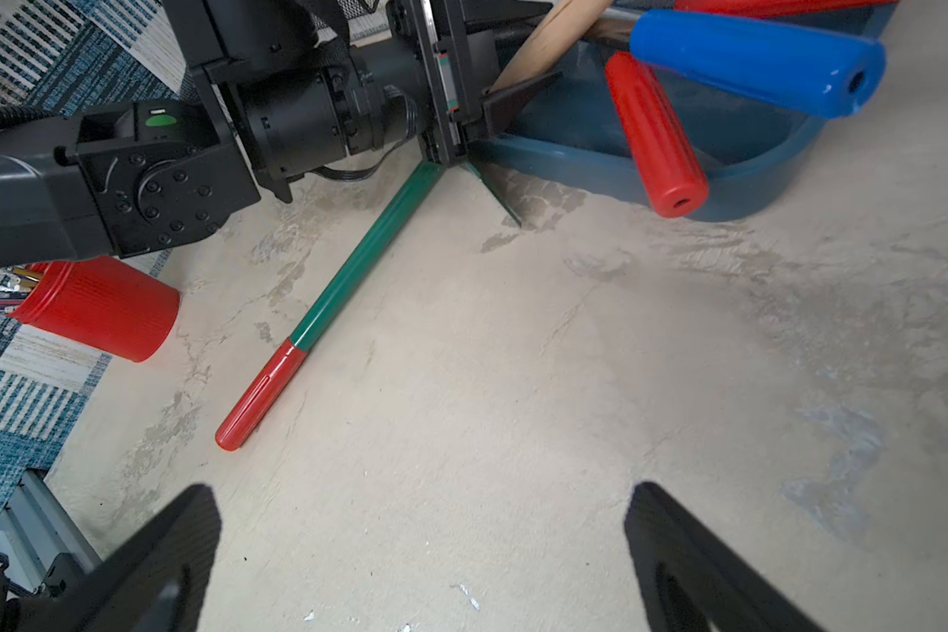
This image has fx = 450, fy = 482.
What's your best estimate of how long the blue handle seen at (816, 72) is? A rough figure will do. about 5 inches
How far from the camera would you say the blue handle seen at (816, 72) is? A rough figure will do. about 7 inches
